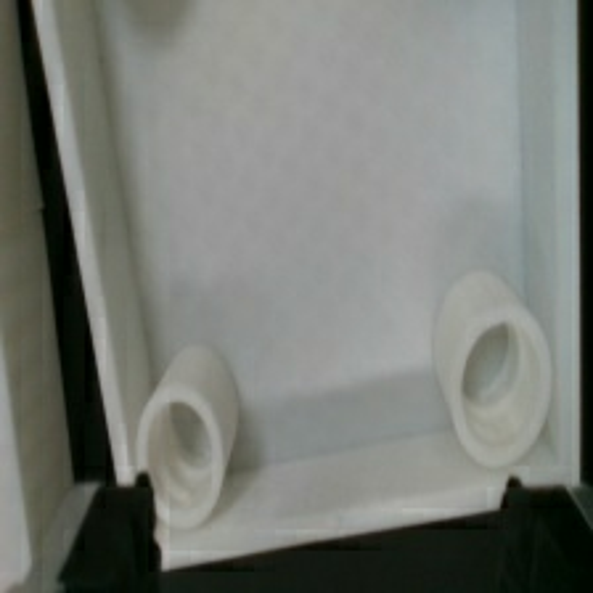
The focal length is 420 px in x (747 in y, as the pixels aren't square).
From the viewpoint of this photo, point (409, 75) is 0.155m away.
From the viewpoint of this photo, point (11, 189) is 0.160m away.
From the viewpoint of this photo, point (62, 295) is 0.178m away.
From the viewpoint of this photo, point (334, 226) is 0.165m away.
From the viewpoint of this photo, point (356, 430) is 0.177m away.
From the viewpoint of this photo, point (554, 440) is 0.154m away.
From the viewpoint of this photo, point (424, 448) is 0.171m away.
